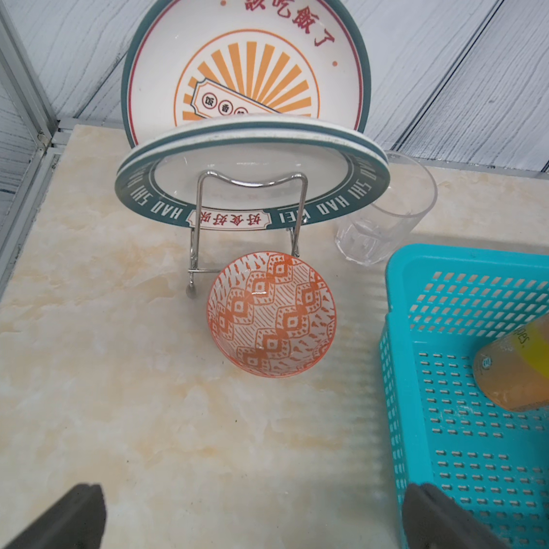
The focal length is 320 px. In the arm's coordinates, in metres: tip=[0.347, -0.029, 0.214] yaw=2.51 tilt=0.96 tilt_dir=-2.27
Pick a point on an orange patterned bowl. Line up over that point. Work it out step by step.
Orange patterned bowl: at (271, 314)
Spot straight below the gripper: (223, 492)
Gap right in the image ≈ 0.047 m
Gap up in the image ≈ 0.149 m
Image right, in the arm's axes = (cos(yaw), sin(yaw)) = (cos(2.51), sin(2.51)) = (-0.807, 0.590)
Image up, in the arm's axes = (-sin(yaw), cos(yaw)) = (-0.590, -0.807)
Move = gap right × image right + gap up × image up = 0.047 × (-0.807, 0.590) + 0.149 × (-0.590, -0.807) = (-0.126, -0.093) m
Goal = tip + move = (0.347, -0.029) + (-0.126, -0.093) = (0.221, -0.122) m
Distance to move = √((-0.126)² + (-0.093)²) = 0.157 m
Lined up before moving (within 0.02 m)? 0.157 ≥ 0.02, so no
